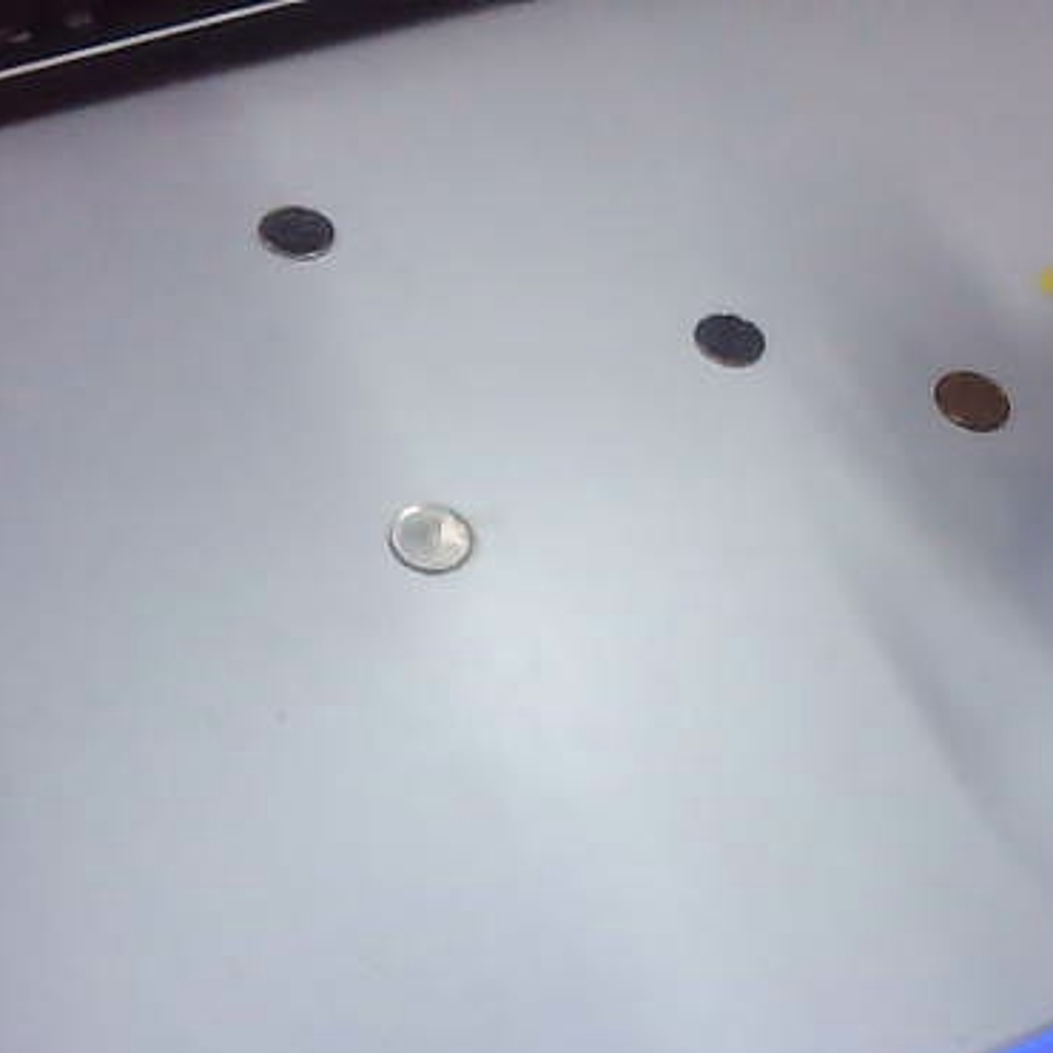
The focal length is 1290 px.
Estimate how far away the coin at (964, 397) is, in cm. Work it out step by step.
Actual size ≈ 2.1 cm
Edges: (934, 382), (1008, 419)
Apparent size = √((1008 - 934)² + (419 - 382)²) = 83 px
Depth = focal length · actual size / apparent size = 1290 · 2.1 / 83 = 32.6 cm
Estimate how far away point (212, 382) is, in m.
0.302
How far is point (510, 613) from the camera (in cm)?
28.3
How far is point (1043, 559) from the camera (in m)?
0.315
